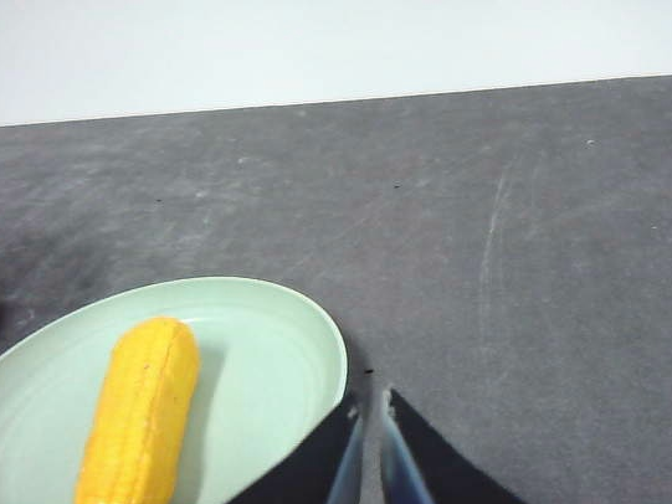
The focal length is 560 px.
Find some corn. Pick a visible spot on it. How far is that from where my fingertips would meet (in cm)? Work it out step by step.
Where the fingertips would meet: at (372, 404), depth ≈ 13.4 cm
Corn: at (129, 466), depth ≈ 22.7 cm
Ahead = object depth − fingertip depth = 22.7 − 13.4 = 9.3 cm
Right of the fingertips ≈ -9.8 cm
Down from the fingertips ≈ 4.3 cm
Distance = √(ahead² + right² + down²) = √(9.3² + (-9.8)² + 4.3²) = 14.2 cm
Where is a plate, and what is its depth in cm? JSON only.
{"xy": [272, 353], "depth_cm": 32.5}
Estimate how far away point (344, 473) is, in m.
0.092
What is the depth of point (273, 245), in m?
0.447
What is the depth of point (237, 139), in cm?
67.3
